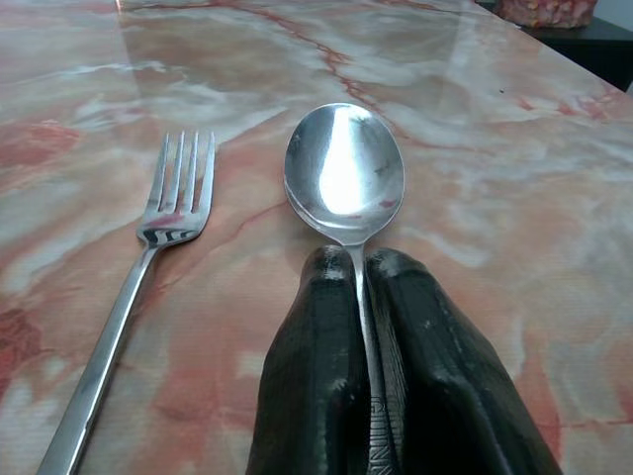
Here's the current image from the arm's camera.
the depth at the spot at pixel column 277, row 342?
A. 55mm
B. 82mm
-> B.
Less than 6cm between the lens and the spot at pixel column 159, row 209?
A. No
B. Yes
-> A.
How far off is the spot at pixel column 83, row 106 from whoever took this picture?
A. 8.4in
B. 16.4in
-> A.
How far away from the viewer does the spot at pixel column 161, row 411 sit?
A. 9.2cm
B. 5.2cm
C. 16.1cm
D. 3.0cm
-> A.
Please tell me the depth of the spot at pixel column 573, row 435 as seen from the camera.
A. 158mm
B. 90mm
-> B.
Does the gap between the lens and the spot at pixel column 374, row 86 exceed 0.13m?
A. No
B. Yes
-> B.
